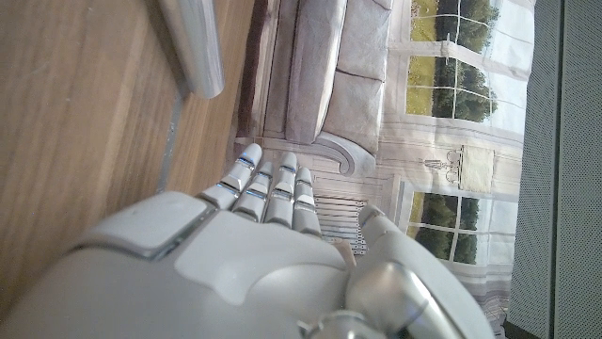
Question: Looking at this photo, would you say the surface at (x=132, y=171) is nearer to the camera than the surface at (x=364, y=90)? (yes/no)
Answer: yes

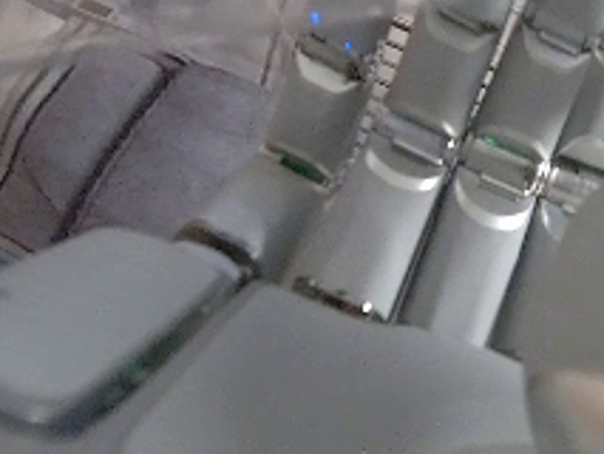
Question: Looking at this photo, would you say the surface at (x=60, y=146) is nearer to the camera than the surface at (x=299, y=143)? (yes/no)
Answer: no

